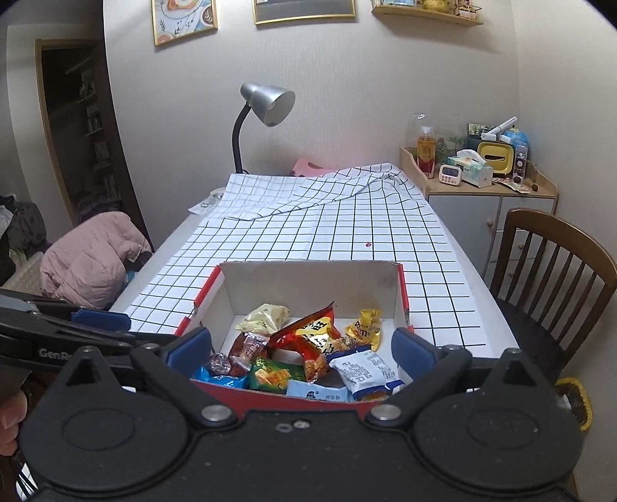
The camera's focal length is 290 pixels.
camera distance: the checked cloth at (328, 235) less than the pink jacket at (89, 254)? yes
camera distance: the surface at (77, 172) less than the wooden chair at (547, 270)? no
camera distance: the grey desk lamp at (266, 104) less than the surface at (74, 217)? yes
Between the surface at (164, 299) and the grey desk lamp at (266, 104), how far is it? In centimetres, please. 61.7 cm
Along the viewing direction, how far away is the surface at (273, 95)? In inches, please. 29.7 in
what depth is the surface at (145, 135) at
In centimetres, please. 108.9 cm
